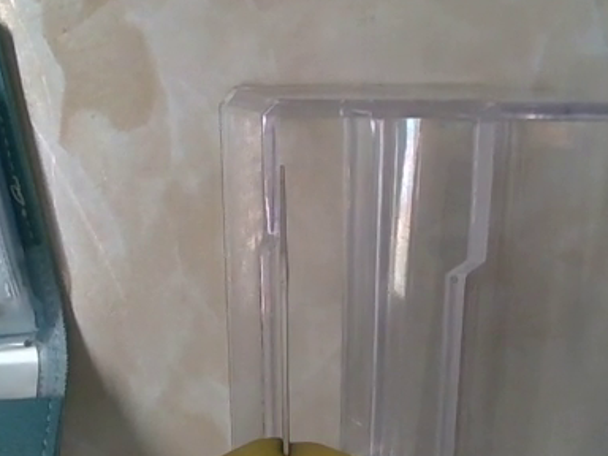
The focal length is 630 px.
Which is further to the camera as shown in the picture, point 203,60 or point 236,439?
point 236,439

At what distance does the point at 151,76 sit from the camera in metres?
0.151

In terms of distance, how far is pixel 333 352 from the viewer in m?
0.163

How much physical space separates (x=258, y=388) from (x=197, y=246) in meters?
0.042

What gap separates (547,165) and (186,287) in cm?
9.4

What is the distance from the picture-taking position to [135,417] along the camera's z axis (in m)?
0.174

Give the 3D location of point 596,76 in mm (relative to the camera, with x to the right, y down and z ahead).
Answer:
(66, -34, 142)

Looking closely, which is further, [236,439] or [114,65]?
[236,439]

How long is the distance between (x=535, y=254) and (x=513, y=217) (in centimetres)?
1.1

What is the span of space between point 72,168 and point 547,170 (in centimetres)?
11.7

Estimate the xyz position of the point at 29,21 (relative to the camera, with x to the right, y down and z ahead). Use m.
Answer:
(-0.067, -0.051, 0.151)

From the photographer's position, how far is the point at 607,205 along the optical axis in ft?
0.486

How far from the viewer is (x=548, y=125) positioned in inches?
5.72

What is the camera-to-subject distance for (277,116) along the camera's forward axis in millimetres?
150

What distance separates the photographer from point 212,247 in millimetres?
160

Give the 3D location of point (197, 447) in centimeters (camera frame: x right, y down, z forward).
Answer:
(-3.0, 6.2, 17.4)

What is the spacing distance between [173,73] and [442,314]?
0.089 meters

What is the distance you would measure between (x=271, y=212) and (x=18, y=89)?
0.233 ft

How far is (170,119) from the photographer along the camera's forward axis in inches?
6.03

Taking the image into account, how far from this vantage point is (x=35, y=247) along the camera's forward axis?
161mm
